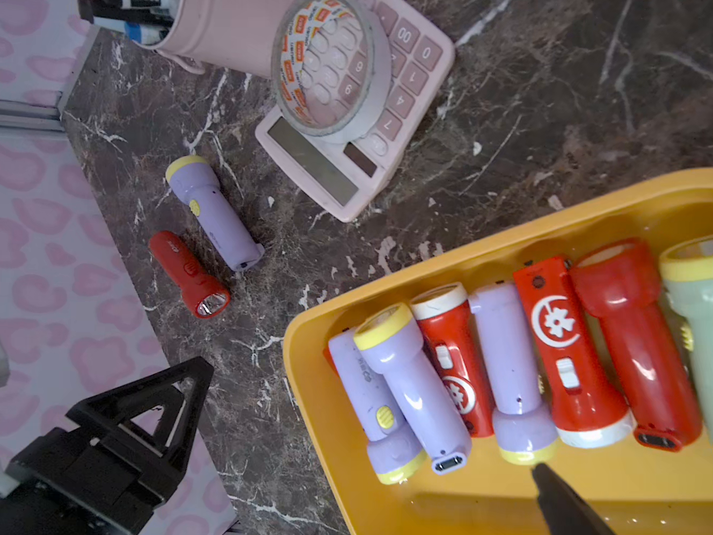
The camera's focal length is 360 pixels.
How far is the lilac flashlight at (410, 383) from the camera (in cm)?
25.9
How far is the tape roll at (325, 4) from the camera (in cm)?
28.7
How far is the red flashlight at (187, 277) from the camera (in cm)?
44.6
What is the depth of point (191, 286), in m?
0.422
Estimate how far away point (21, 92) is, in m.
0.537
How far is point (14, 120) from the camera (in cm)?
54.4
